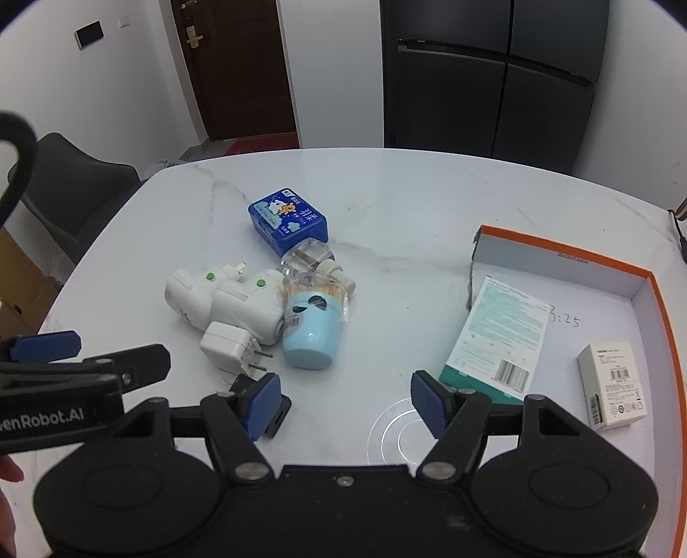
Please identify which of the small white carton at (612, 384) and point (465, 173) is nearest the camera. The small white carton at (612, 384)
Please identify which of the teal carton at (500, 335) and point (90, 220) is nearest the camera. The teal carton at (500, 335)
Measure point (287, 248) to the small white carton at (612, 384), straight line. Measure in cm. Approximately 33.5 centimeters
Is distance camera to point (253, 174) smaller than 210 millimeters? No
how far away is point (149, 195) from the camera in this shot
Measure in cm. Approximately 46.2 centimeters
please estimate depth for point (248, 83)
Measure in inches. Approximately 66.5 inches
